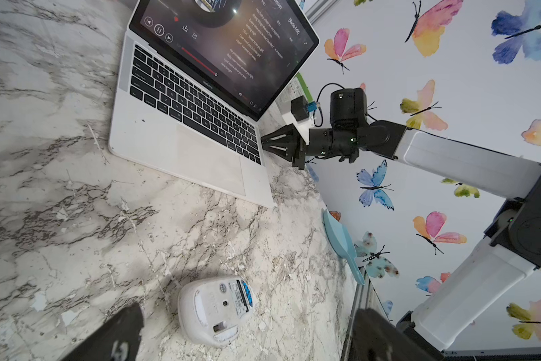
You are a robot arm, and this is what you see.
With equal real widths, which would appear wider in the image: the white computer mouse or the silver laptop? Format: JSON Answer: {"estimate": "the white computer mouse"}
If you push the silver laptop sideways from its left side, as seen from the camera, does it move away from the gripper or toward the gripper? Format: JSON Answer: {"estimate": "toward the gripper"}
By the rule that equal-sized things look smaller with distance, which of two equal-sized objects at these positions would seem largest, the silver laptop or the white computer mouse? Format: JSON Answer: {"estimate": "the white computer mouse"}
